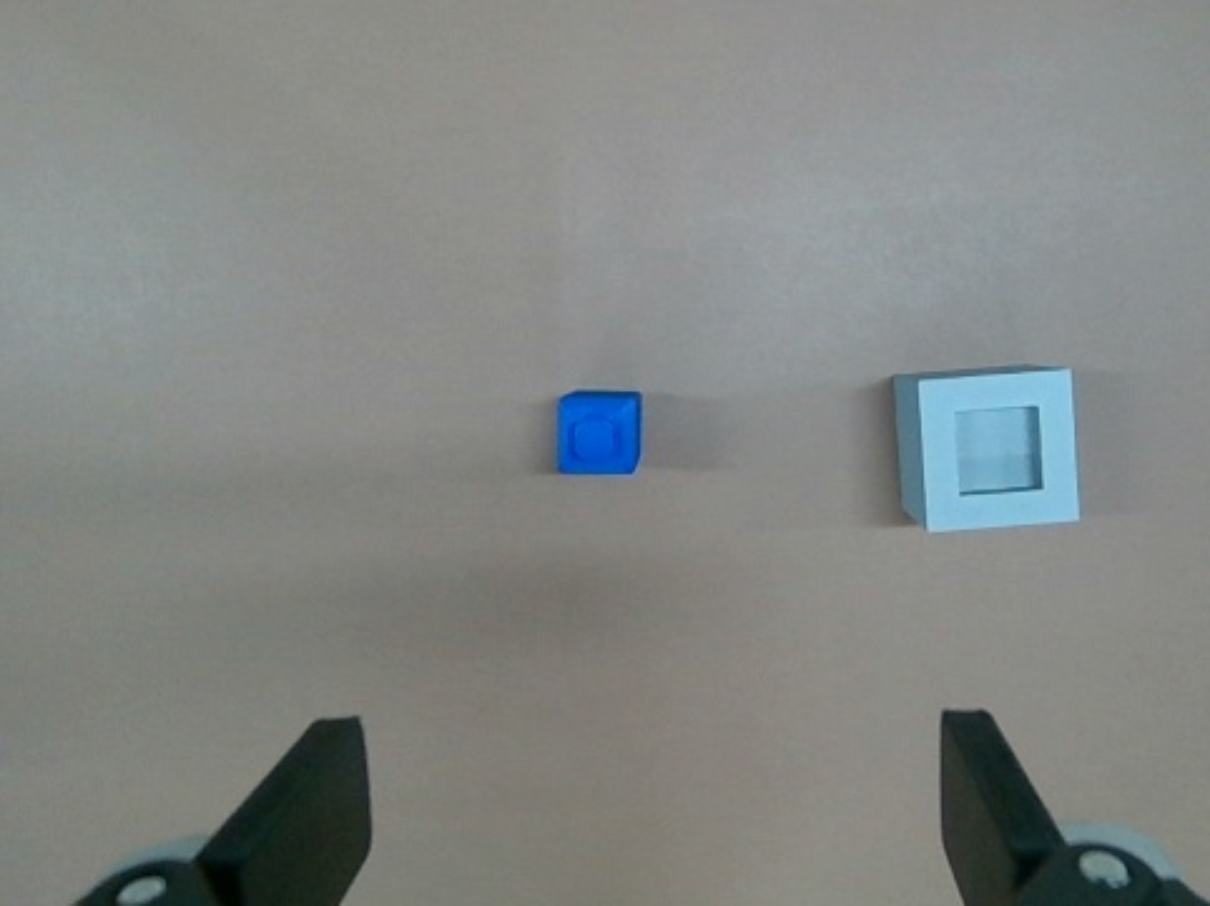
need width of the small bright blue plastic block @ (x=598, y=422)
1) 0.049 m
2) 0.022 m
1
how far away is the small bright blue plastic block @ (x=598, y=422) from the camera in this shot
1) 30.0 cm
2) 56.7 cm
2
